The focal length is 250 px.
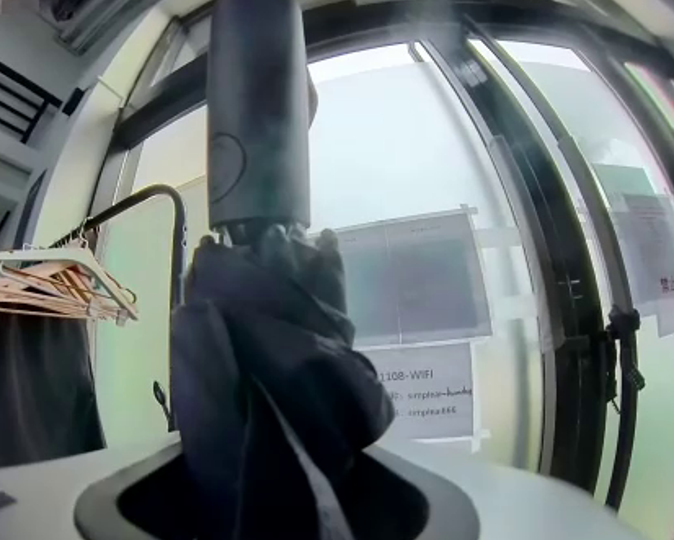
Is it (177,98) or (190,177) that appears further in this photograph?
(177,98)

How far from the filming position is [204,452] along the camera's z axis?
5.7 cm

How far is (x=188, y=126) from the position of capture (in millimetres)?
1049

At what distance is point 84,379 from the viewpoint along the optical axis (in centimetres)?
50.1

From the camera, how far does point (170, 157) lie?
100.6cm

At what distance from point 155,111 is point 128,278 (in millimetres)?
978

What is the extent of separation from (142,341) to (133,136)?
1265 millimetres

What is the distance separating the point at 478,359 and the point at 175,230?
0.661 m

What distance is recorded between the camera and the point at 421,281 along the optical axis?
581mm

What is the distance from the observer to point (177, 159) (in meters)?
0.984

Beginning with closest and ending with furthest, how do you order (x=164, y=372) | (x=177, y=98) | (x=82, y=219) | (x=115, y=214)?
1. (x=115, y=214)
2. (x=164, y=372)
3. (x=82, y=219)
4. (x=177, y=98)

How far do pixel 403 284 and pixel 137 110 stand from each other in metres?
1.668

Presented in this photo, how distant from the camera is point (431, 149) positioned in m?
0.681

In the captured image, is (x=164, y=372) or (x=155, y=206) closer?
(x=164, y=372)

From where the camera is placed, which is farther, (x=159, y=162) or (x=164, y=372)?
(x=159, y=162)

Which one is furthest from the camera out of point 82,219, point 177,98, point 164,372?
point 177,98

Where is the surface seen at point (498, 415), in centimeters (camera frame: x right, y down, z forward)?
(37.4, 30.3, 46.6)

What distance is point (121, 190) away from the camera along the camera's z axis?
1.032m

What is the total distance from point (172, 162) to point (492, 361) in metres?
1.420

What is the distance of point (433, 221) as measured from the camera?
2.028ft

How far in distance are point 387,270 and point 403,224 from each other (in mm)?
126

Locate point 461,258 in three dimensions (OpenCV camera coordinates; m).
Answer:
(0.293, -0.031, 0.580)

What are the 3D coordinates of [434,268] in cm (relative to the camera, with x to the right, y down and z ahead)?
(23.0, -0.6, 58.4)
